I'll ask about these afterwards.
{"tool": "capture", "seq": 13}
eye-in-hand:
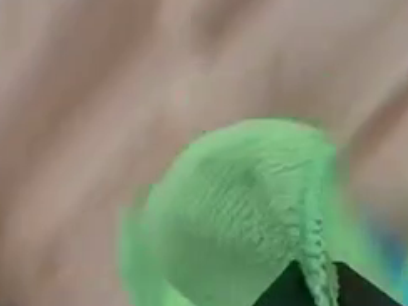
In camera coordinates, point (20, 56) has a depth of 0.323 m.
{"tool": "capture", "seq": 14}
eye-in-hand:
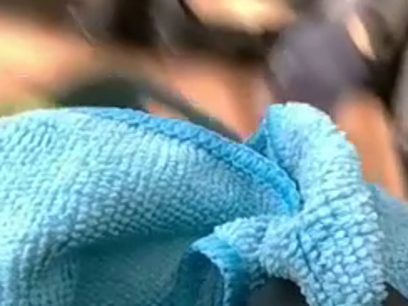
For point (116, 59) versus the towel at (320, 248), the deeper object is point (116, 59).
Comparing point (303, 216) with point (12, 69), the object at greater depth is point (12, 69).
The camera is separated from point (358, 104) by 0.742 m.
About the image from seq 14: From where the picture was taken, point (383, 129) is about 0.716 m away.
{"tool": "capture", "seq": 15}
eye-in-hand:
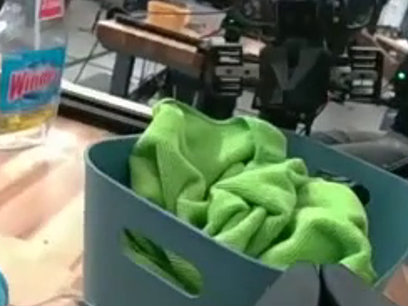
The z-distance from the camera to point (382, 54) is 0.555 m.
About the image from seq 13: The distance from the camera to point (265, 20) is 0.301 m.
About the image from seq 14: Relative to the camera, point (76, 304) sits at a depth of 0.110 m.
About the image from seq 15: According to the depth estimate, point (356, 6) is 0.591 m from the camera.
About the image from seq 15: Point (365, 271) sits 0.303 m from the camera.
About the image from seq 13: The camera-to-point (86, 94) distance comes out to 0.321 m.
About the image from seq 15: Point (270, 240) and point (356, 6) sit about 0.358 m from each other.
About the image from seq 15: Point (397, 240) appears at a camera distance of 0.447 m.
